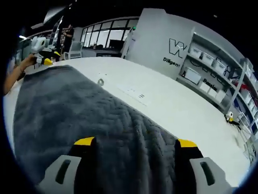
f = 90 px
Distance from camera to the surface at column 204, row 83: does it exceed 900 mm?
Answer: yes
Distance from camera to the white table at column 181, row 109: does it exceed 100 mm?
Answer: yes
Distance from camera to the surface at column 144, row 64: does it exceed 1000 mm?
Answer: yes
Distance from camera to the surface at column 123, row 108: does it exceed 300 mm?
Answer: no
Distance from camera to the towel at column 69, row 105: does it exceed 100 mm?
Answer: yes
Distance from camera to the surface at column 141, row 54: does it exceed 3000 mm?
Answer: no
